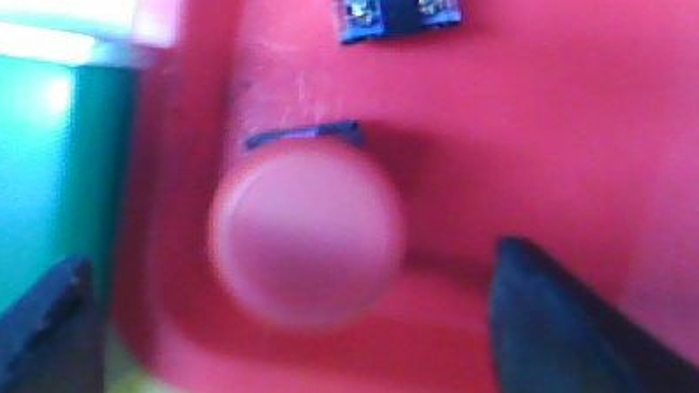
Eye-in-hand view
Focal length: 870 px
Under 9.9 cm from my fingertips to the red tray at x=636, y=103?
nope
